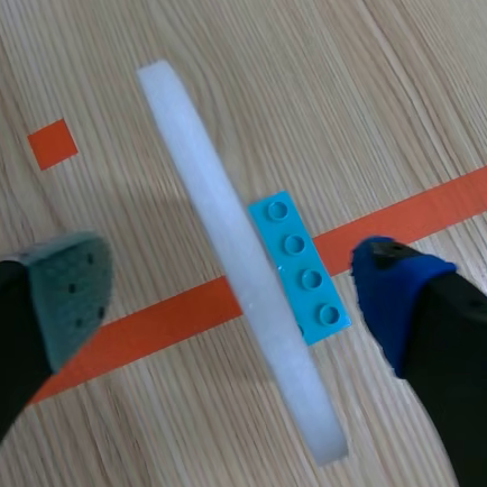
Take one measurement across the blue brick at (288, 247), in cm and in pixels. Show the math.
Real span ≈ 7.0 cm
Edge pixels: (265, 198), (330, 336)
Span in pixels = √((330 - 265)² + (336 - 198)²) = 153 px
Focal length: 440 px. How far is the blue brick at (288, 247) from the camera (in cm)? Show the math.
Depth = focal length · real span / span in pixels = 440 · 7.0 / 153 = 20.1 cm
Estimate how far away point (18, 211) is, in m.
0.213
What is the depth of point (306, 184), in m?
0.215
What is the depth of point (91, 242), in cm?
11.9
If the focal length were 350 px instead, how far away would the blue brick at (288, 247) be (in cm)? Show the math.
Depth = focal length · real span / span in pixels = 350 · 7.0 / 153 = 16.0 cm
